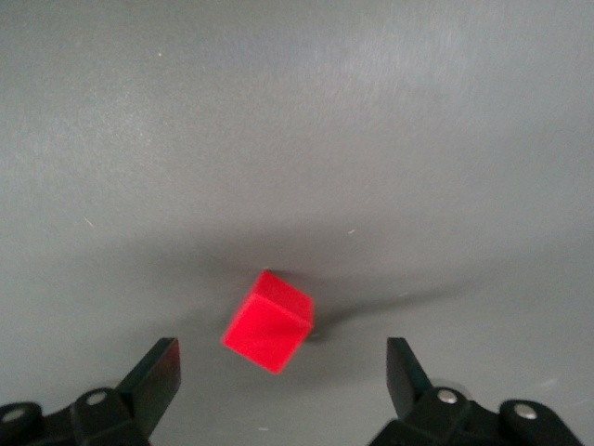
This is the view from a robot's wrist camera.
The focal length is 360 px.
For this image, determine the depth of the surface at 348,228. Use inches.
8
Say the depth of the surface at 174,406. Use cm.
23
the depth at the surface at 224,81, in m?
0.19
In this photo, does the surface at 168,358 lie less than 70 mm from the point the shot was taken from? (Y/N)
N
